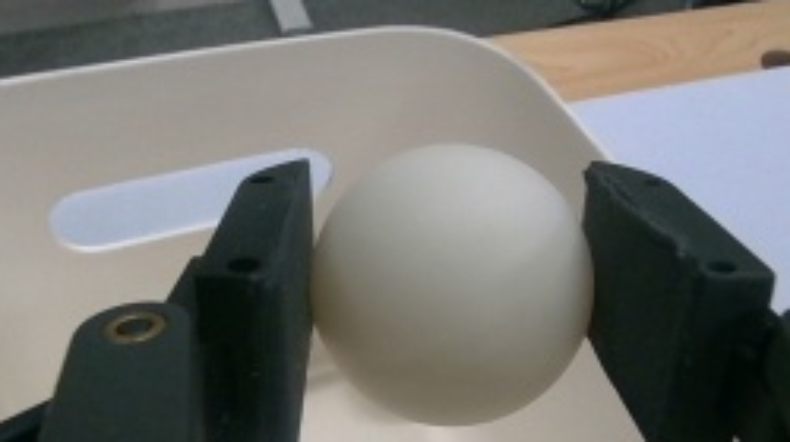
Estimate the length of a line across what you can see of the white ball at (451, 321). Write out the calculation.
Actual size ≈ 4.4 cm
Opposite edges: (451, 146), (451, 424)
Apparent size = 424 - 146 = 278 px
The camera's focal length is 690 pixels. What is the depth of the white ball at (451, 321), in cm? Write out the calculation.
Depth = focal length · actual size / apparent size = 690 · 4.4 / 278 = 10.9 cm
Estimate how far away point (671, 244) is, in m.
0.09
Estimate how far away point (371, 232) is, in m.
0.10
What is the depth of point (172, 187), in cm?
33.7
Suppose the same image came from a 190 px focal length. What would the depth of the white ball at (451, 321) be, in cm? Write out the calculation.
Depth = focal length · actual size / apparent size = 190 · 4.4 / 278 = 3.0 cm
